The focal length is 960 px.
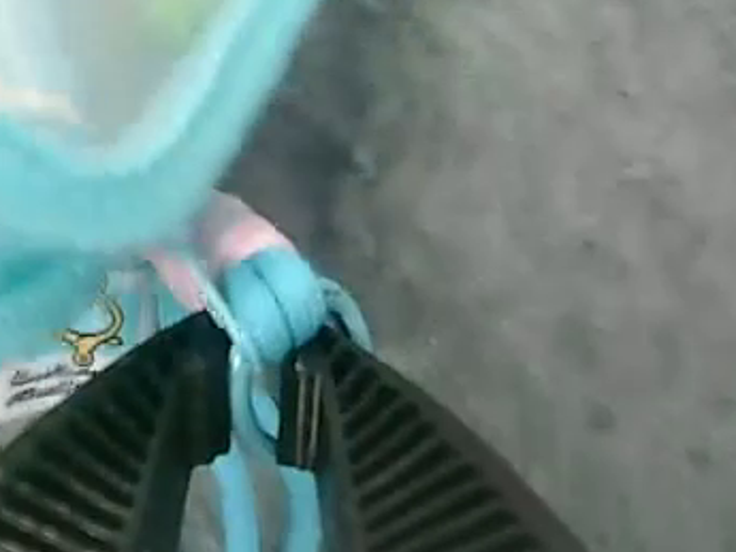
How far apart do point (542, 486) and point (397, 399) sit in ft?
0.321

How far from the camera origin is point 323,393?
0.120 meters

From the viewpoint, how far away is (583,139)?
22.1 centimetres

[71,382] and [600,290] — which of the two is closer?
[71,382]

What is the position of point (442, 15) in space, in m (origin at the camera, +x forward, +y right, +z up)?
(0.219, 0.017, 0.060)

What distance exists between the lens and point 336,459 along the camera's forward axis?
0.109 meters

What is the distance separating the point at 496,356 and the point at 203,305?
0.092 m

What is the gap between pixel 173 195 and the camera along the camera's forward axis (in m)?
0.126

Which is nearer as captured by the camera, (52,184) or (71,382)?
(52,184)

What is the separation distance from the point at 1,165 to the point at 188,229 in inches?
1.32

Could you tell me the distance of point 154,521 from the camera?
10.1 cm

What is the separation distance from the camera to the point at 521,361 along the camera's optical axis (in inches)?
8.19

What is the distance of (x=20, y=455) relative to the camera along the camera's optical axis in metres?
0.099

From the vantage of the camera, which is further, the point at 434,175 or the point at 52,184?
the point at 434,175

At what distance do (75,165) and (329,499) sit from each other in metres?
0.049

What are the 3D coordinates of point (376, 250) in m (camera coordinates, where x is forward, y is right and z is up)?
(0.205, 0.002, 0.005)

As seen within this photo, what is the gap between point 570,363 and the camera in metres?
0.211

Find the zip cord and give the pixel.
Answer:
(272, 295)
